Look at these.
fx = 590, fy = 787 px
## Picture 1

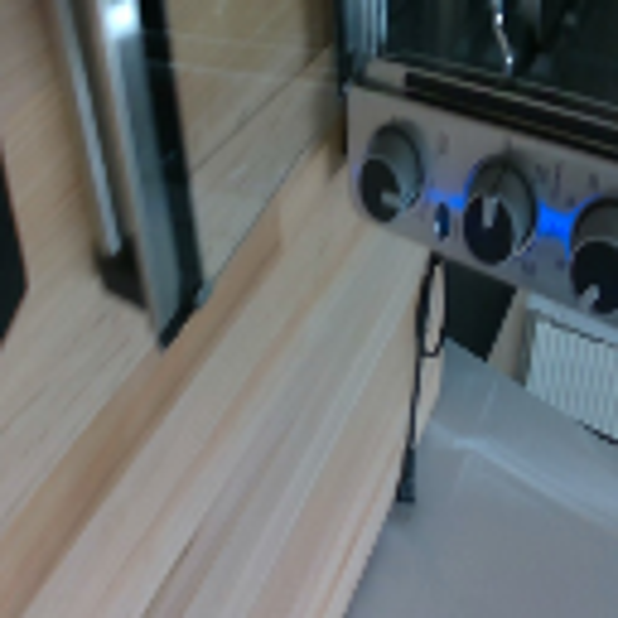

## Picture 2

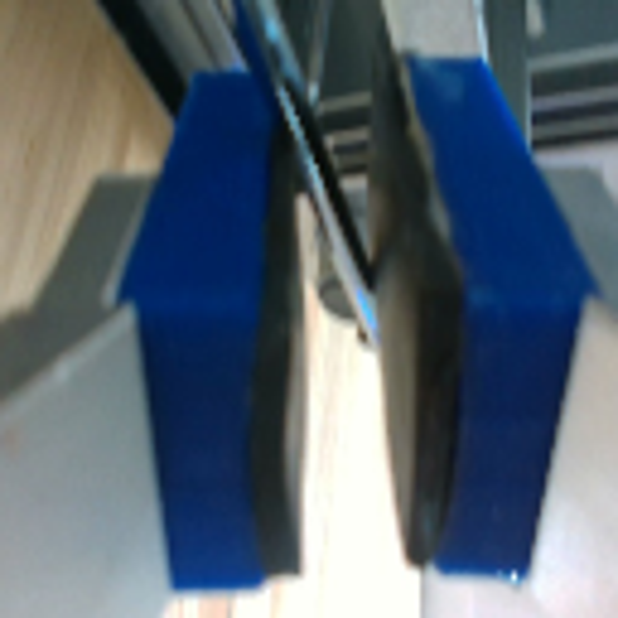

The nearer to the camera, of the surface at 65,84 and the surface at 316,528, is the surface at 65,84.
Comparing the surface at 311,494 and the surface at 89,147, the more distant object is the surface at 311,494.
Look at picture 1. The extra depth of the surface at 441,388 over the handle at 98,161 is 61.6 centimeters.
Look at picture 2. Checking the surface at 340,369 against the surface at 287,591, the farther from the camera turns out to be the surface at 340,369.
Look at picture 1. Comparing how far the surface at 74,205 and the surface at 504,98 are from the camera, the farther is the surface at 504,98.
